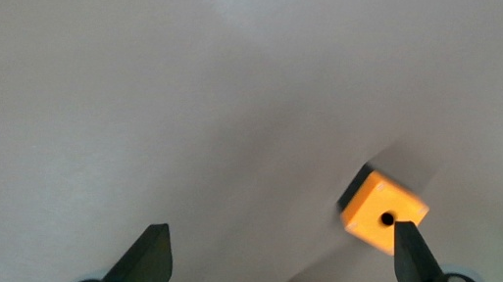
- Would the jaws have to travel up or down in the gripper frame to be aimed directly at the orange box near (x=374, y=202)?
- Down.
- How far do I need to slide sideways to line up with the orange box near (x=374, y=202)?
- 0.094 m to the right.
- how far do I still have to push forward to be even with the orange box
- 0.284 m.
